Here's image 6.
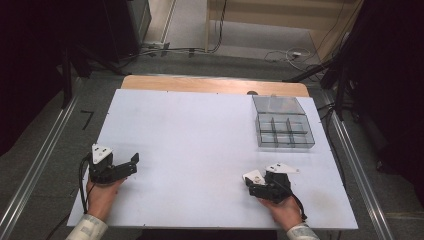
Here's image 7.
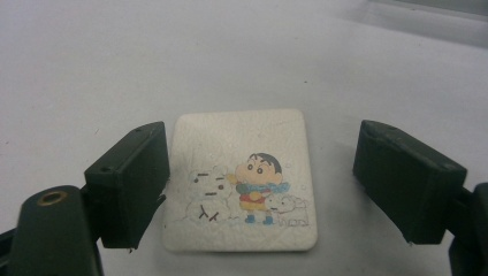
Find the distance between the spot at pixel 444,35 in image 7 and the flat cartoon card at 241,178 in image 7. about 124 millimeters
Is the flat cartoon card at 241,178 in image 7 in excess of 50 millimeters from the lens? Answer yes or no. yes
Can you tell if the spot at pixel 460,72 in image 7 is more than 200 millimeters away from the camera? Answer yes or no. no
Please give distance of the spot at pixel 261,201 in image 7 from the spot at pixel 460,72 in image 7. about 110 millimeters
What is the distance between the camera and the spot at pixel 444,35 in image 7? about 123 millimeters
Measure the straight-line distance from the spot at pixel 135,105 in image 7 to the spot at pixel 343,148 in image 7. about 99 millimeters
